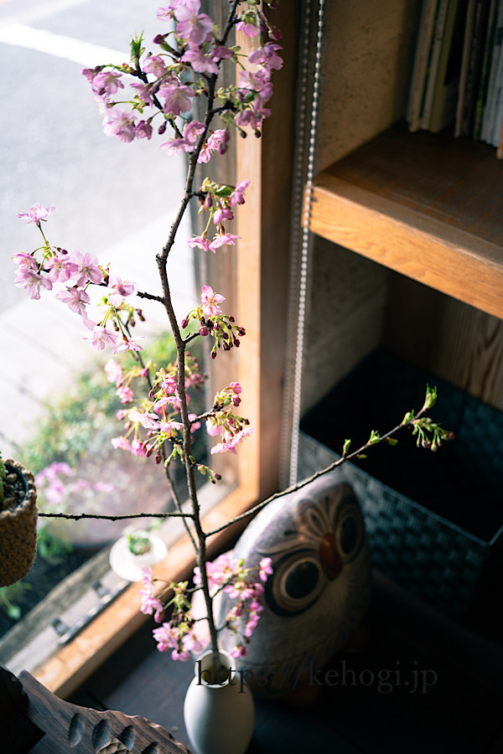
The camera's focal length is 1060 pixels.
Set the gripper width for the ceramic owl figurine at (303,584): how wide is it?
16.7 centimeters
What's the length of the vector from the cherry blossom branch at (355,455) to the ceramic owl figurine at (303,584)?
29.3 centimeters
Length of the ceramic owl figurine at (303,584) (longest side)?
27.1 centimeters
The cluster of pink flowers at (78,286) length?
14.6 centimeters
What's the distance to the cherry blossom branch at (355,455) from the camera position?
100.6 centimeters
